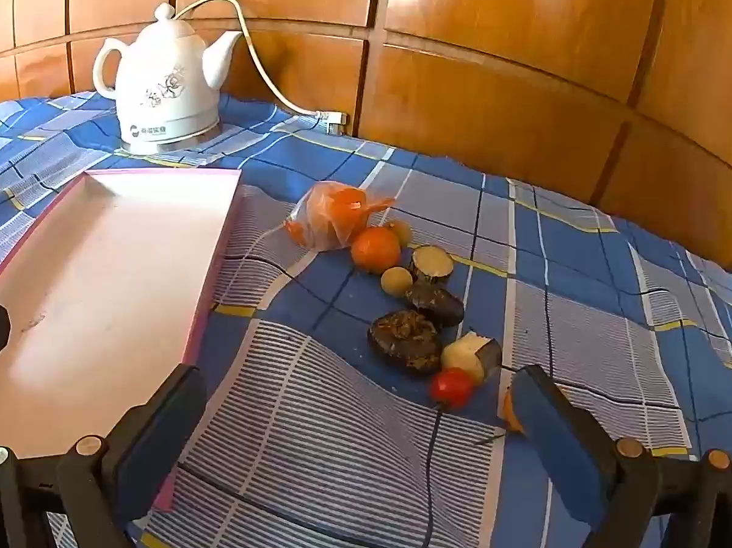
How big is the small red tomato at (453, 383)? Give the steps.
Actual size ≈ 2.5 cm
Edge pixels: (439, 405), (463, 370)
Size in the image = sqrt((463 - 439)^2 + (405 - 370)^2) = 42 px
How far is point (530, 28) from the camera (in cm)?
38.8
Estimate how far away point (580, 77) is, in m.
0.401
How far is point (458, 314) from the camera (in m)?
0.248
